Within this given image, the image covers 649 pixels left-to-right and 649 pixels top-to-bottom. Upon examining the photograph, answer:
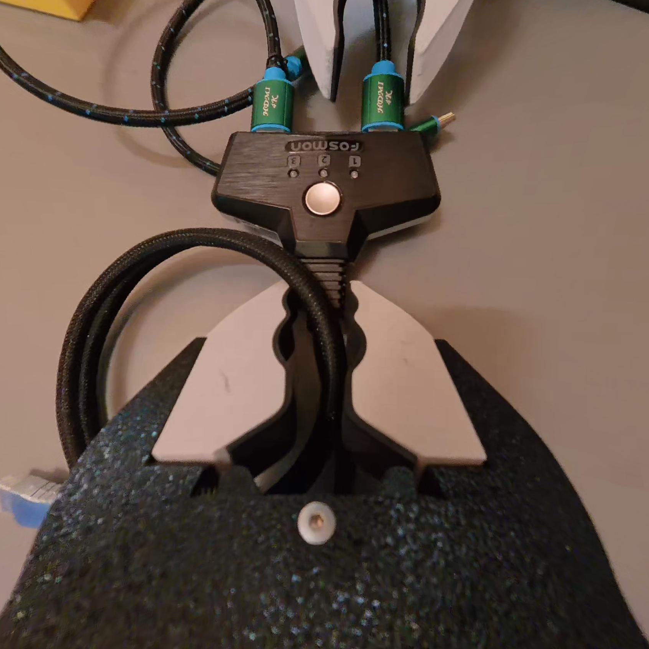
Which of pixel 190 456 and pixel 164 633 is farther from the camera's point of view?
pixel 190 456

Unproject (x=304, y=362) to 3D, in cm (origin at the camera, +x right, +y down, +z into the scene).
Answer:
(-0.9, 1.7, 14.6)

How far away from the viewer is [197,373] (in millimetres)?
81

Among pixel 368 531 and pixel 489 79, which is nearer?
pixel 368 531

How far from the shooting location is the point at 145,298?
15.6 centimetres

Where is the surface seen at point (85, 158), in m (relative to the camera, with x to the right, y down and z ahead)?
(-0.139, -0.097, 0.174)

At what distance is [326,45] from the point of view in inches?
4.96

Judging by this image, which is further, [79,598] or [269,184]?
[269,184]

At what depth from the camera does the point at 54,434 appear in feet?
0.48

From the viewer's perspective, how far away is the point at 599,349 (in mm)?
141

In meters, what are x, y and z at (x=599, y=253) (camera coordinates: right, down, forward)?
(0.131, -0.034, 0.149)

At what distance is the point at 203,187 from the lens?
0.546ft

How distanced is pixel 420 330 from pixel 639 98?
19.5cm

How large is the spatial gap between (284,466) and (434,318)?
9.5 cm

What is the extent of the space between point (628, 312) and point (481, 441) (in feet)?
0.44

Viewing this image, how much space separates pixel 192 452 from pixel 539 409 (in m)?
0.14

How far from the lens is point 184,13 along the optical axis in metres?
0.18

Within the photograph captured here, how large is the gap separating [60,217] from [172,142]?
75 mm

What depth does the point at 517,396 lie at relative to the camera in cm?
13.9

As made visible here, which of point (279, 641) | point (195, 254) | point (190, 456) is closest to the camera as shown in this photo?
point (279, 641)

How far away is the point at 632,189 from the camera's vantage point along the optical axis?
15.3 cm

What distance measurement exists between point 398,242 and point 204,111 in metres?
0.11

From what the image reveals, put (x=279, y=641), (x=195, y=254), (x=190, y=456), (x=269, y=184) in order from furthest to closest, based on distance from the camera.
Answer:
(x=195, y=254) > (x=269, y=184) > (x=190, y=456) > (x=279, y=641)
